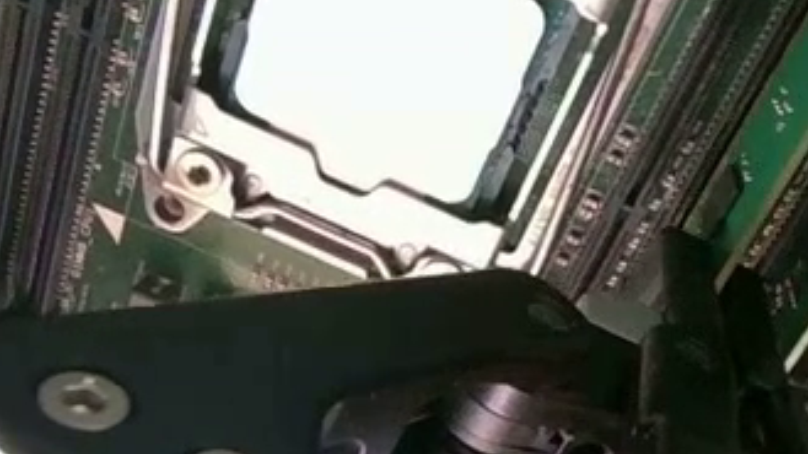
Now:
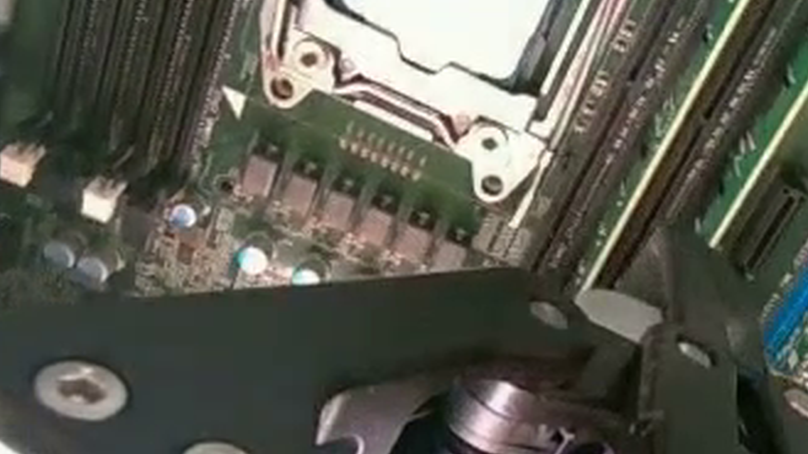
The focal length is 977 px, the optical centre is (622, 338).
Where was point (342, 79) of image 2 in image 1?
[246, 200]
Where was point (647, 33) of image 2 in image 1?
[651, 141]
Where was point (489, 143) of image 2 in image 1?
hidden
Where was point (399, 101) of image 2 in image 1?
[321, 228]
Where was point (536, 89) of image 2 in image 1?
[502, 214]
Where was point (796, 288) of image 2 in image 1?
out of view
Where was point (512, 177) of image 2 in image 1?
hidden
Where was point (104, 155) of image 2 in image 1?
out of view
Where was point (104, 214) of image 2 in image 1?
out of view
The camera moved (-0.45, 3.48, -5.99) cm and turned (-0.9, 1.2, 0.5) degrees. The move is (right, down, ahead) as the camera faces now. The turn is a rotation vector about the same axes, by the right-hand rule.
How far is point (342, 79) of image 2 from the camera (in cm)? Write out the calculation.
Same point in image 1: (246, 200)
Lens distortion: small
Without the rotation = (246, 200) rotated by (0.9, -1.2, -0.5) degrees = (220, 187)
Disparity in x = 220 − 342 = -122 px
Pixels from centre = 220 − 622 = -402 px
Depth = (focal length × move right − pixels from centre × move ahead) ÷ disparity = (977 × (-0.45) − (-402) × (-5.99)) ÷ (-122) = (-439.65 − 2407.98) ÷ (-122) = -2847.63 ÷ (-122) = 23.3 cm
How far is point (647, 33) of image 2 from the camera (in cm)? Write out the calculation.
Same point in image 1: (651, 141)
Lens distortion: small
Without the rotation = (651, 141) rotated by (0.9, -1.2, -0.5) degrees = (629, 125)
Disparity in y = 125 − 33 = 92 px
Pixels from centre = 125 − 338 = -213 px
Depth = (focal length × move down − pixels from centre × move ahead) ÷ disparity = (977 × 3.48 − (-213) × (-5.99)) ÷ 92 = (3399.96 − 1275.87) ÷ 92 = 2124.09 ÷ 92 = 23.1 cm
